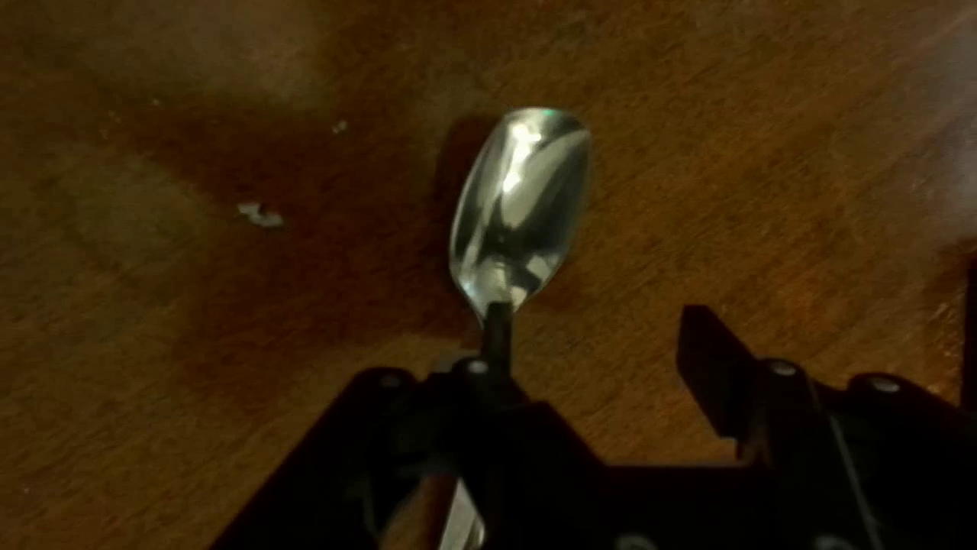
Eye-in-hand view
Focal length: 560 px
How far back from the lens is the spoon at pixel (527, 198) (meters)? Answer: 0.169
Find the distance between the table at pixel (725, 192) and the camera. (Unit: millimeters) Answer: 205
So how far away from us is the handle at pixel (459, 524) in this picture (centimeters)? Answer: 18.9
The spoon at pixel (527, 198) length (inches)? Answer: 2.7
